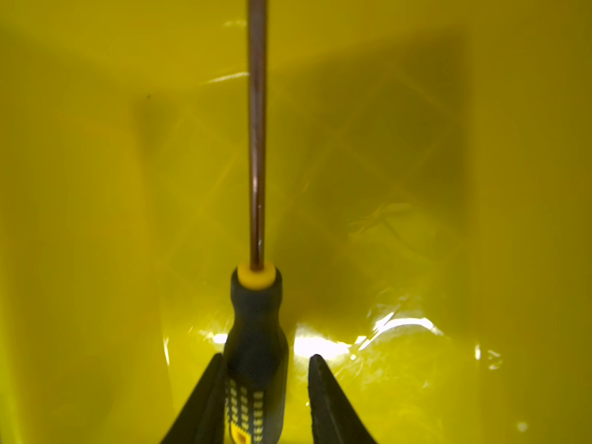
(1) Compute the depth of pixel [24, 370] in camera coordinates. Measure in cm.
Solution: About 7.4 centimeters
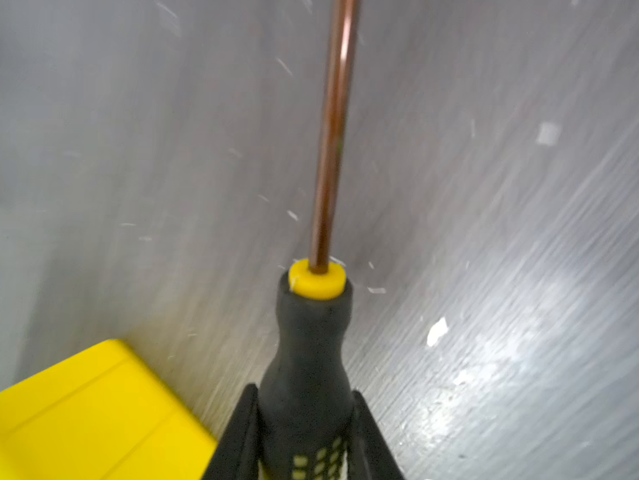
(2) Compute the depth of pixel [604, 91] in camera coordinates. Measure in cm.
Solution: About 9.4 centimeters
